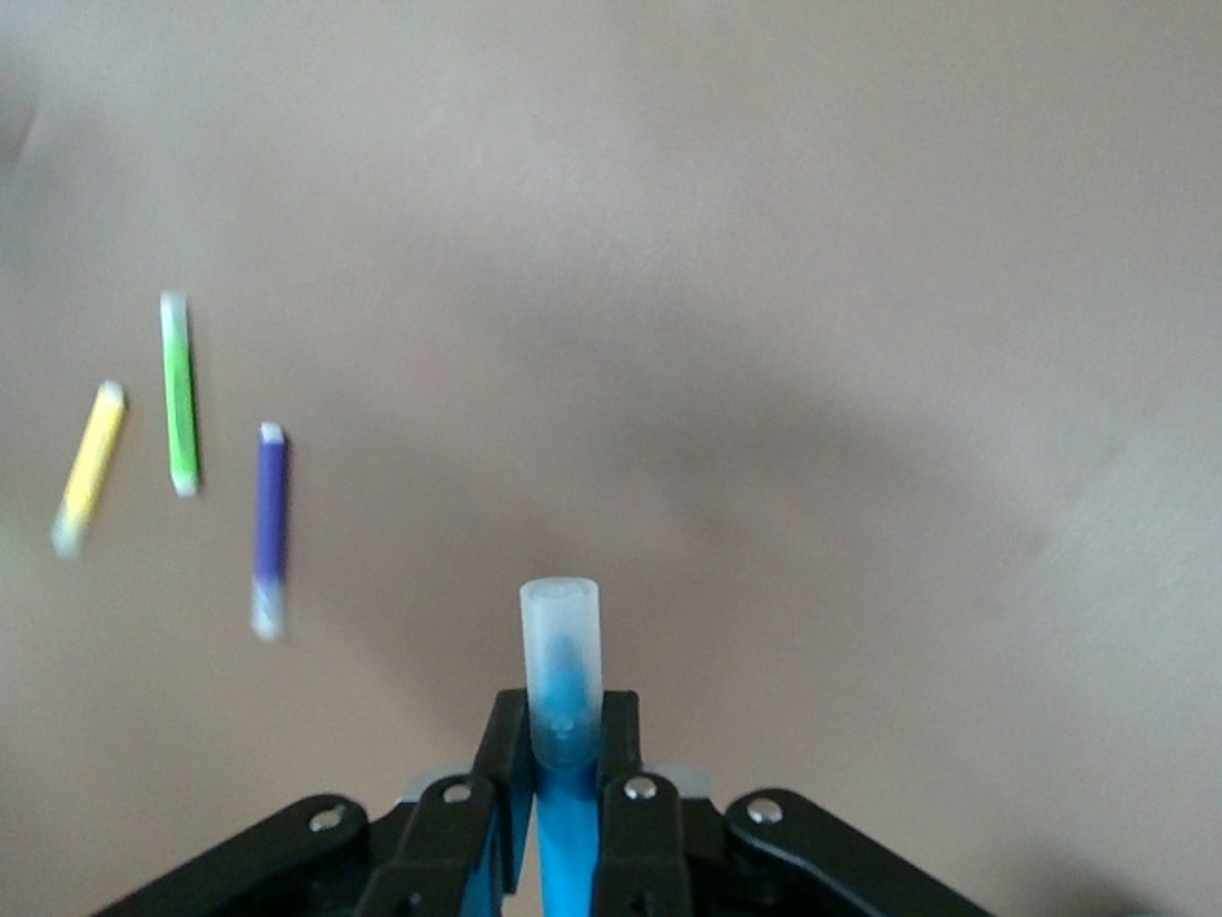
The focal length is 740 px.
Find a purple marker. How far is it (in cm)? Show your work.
Location: (273, 453)
Endpoints: (267, 640), (271, 423)
Apparent size = sqrt((271 - 267)^2 + (640 - 423)^2) = 217 px
True size: about 14.3 cm
Distance = focal length * true size / apparent size = 740 * 14.3 / 217 = 48.8 cm
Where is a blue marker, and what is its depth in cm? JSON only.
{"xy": [558, 606], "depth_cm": 14.0}
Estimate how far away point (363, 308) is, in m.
0.45
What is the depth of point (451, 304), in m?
0.43
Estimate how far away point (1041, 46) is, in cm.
31.1
